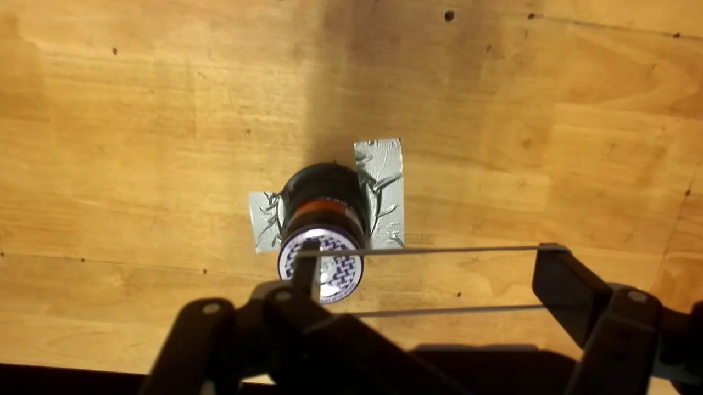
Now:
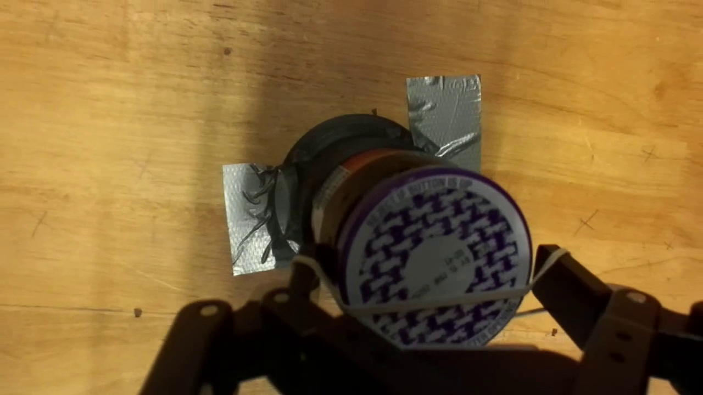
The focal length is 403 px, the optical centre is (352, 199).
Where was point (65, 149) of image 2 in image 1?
[165, 184]
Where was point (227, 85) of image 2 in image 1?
[249, 149]
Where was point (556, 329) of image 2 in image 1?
[461, 293]
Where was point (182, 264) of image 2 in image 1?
[228, 246]
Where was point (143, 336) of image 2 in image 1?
[207, 284]
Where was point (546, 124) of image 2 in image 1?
[446, 167]
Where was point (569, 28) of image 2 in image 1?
[459, 108]
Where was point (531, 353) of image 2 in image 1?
on the gripper
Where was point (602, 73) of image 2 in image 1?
[484, 135]
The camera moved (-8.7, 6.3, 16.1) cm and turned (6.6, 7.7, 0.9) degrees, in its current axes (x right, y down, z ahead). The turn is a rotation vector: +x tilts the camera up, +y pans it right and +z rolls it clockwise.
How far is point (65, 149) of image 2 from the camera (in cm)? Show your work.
Same point in image 1: (165, 184)
Lens distortion: small
With the camera's turn undone = (165, 184) rotated by (-6.6, -7.7, -0.9) degrees = (94, 235)
Shift in y = 235 - 149 = 86 px
Pixels from centre = 235 - 199 = 36 px
Depth = (focal length × move down - pixels from centre × move ahead) / shift = (403 × 6.3 - 36 × 16.1) / 86 = (2538.9 - 579.6) / 86 = 1959.3 / 86 = 22.8 cm
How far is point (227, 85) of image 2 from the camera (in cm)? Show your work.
Same point in image 1: (249, 149)
Lens distortion: small
With the camera's turn undone = (249, 149) rotated by (-6.6, -7.7, -0.9) degrees = (189, 197)
Shift in y = 197 - 85 = 112 px
Pixels from centre = 197 - 199 = -2 px
Depth = (focal length × move down - pixels from centre × move ahead) / shift = (403 × 6.3 - (-2) × 16.1) / 112 = (2538.9 - (-32.2)) / 112 = 2571.1 / 112 = 23.0 cm
